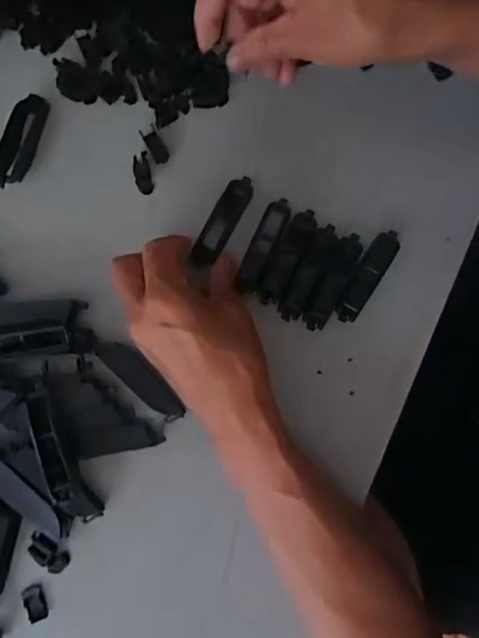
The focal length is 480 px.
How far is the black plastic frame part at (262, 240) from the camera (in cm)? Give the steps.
Endpoints: (285, 199), (239, 293)
Actual size ~ 7.4 cm
Size in the image = sqrt((285 - 239)**2 + (293 - 199)**2) = 105 px
Depth = focal length * actual size / size in the image = 480 * 7.4 / 105 = 33.8 cm
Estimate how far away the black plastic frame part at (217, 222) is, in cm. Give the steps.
Endpoints: (247, 177), (195, 268)
Actual size ~ 7.5 cm
Size in the image = sqrt((247 - 195)**2 + (268 - 177)**2) = 105 px
Depth = focal length * actual size / size in the image = 480 * 7.5 / 105 = 34.3 cm
